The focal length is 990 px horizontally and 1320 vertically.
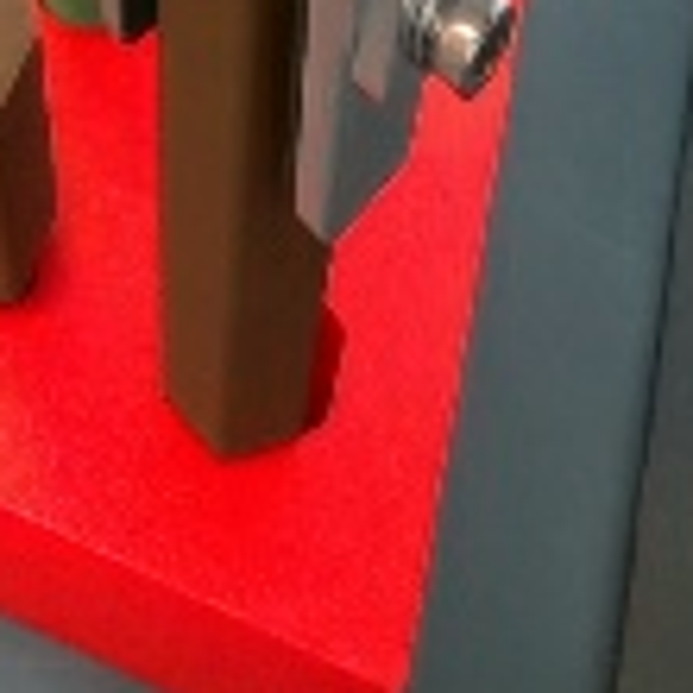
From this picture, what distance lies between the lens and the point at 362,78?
124 millimetres

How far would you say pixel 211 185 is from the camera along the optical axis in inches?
6.21

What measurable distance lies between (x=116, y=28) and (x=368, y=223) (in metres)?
0.083

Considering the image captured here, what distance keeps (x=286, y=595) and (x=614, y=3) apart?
224 mm

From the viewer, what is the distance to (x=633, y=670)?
23.7 centimetres

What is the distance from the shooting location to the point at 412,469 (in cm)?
20.2

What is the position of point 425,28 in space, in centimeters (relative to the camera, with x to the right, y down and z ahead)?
(0.9, -2.7, 11.3)

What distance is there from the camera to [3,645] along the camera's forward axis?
0.223m

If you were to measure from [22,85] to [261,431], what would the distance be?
0.068 m

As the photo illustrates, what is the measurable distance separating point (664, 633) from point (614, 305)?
80mm

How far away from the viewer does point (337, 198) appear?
0.472 feet

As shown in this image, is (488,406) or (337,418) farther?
(488,406)

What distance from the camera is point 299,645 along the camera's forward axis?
0.606ft

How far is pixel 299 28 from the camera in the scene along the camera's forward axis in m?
0.133

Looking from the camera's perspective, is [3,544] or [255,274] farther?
[3,544]

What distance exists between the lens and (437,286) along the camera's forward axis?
222mm

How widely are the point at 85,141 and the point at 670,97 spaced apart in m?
0.197

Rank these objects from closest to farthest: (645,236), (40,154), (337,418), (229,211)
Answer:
1. (229,211)
2. (40,154)
3. (337,418)
4. (645,236)

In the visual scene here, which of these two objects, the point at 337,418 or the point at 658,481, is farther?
the point at 658,481

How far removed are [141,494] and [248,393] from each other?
0.085 ft

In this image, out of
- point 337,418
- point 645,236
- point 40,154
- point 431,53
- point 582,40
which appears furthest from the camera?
point 582,40

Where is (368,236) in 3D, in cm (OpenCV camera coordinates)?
(0.4, -1.9, 22.5)

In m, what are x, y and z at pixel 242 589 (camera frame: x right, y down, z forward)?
(-0.020, 0.034, 0.186)
